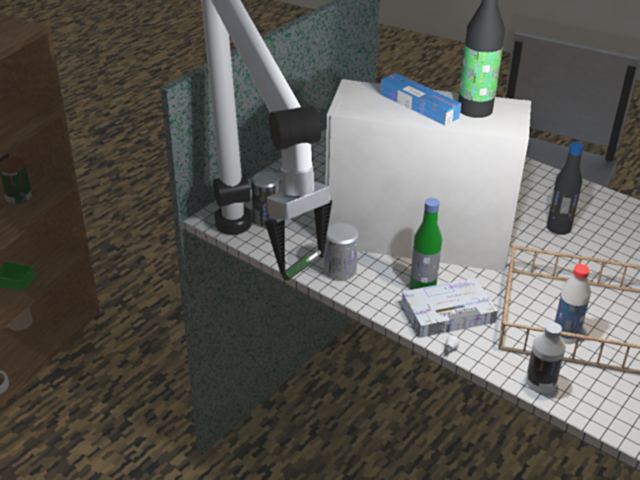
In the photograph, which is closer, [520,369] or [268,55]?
[268,55]

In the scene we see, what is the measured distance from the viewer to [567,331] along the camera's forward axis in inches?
73.38

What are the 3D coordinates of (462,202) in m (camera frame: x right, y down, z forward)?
(0.308, -0.081, 1.980)

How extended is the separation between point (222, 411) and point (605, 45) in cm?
299.1

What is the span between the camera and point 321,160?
7.959 feet

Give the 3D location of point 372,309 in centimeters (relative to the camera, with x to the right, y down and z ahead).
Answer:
(11.2, 14.9, 196.0)

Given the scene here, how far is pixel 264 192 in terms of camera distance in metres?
2.121

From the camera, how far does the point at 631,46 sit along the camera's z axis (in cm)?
458.1

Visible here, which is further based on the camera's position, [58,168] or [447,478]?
[58,168]

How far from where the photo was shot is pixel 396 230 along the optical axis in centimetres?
206.2

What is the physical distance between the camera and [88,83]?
454.7cm

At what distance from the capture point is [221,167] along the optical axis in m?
2.080

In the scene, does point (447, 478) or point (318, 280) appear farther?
point (447, 478)

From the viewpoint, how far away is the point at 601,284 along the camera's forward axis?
202.5cm

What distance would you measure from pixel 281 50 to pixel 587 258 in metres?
0.886

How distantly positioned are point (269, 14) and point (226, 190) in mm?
3357

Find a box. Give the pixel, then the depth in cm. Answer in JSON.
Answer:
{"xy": [420, 99], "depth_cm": 191.4}

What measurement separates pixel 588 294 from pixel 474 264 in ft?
1.053
